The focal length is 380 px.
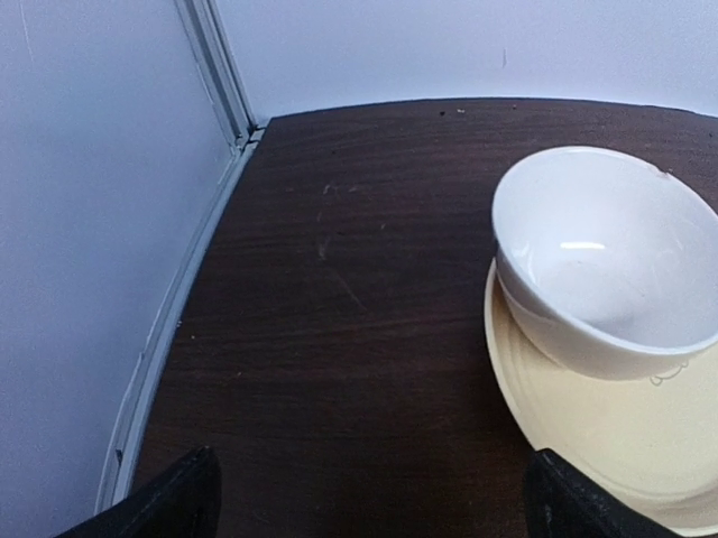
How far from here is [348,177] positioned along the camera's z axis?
0.286 metres

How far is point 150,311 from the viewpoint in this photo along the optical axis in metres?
0.268

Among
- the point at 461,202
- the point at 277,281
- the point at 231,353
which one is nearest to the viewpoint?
the point at 231,353

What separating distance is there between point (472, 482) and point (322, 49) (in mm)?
410

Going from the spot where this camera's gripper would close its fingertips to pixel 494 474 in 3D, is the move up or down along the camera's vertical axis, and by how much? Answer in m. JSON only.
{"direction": "down", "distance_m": 0.030}

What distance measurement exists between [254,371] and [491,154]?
239 mm

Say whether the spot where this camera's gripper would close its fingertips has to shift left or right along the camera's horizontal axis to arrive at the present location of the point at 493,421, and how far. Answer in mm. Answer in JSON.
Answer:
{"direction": "right", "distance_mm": 55}

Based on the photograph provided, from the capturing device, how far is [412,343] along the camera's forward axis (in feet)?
0.614

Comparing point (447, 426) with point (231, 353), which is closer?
point (447, 426)

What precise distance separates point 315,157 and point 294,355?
7.45 inches

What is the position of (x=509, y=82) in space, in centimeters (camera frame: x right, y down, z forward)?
(15.8, -22.1, 36.3)

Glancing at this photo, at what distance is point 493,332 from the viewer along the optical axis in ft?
0.495

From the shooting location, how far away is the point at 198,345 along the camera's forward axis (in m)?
0.204

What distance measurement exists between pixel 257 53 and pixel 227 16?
0.057 meters

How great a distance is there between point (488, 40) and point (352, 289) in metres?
0.316

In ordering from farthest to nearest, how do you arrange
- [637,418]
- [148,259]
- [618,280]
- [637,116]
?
[637,116] > [148,259] > [618,280] > [637,418]

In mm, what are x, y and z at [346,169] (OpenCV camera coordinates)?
(-18, -88, 293)

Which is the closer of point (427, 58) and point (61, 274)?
point (61, 274)

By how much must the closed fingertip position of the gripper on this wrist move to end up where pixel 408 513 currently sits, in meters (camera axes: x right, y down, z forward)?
(0.015, 0.044, 0.042)

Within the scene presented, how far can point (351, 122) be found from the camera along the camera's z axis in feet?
1.140

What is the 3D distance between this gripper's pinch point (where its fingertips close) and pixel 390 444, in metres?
0.067

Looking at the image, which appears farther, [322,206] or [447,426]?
[322,206]

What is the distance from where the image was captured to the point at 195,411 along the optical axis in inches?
6.97

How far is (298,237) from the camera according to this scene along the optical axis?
0.821 feet

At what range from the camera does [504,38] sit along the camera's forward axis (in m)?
0.328

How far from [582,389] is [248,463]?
0.159m

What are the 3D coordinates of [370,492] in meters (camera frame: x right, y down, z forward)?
(0.001, 0.090, 0.143)
